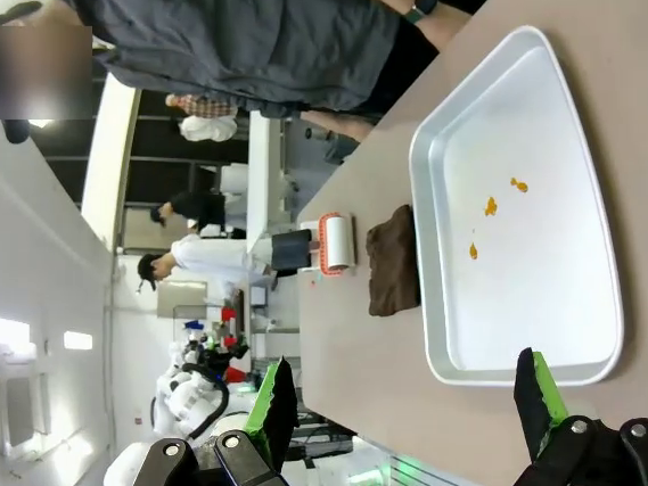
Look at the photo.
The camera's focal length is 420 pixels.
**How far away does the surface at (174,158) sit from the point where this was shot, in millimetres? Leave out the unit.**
5623

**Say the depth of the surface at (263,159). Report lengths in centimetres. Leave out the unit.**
220.0

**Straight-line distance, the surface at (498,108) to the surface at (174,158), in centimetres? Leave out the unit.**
578.2

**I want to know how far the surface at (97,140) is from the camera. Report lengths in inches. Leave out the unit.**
204.5

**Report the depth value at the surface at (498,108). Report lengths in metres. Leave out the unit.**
0.442

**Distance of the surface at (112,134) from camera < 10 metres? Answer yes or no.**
Yes.

